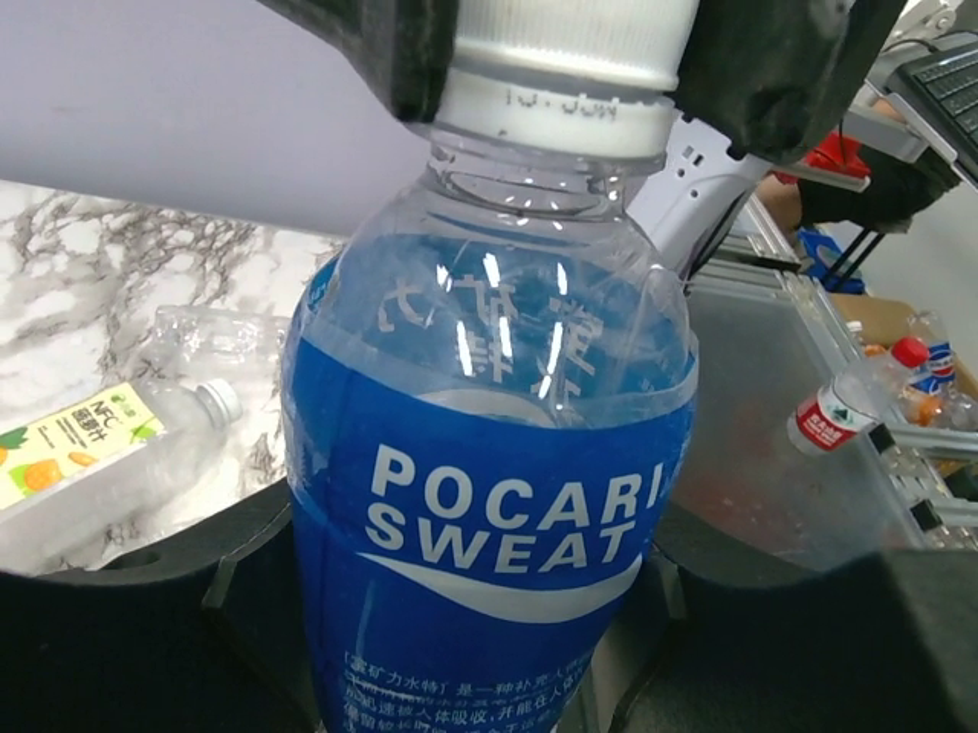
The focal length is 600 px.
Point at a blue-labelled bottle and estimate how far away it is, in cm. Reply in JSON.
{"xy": [491, 367], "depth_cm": 6.3}
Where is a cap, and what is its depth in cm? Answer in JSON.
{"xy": [219, 390], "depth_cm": 49.1}
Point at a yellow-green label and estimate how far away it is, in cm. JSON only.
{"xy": [46, 451], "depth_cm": 39.9}
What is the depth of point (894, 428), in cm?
75.2
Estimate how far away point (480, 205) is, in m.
0.071
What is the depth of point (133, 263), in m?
0.629
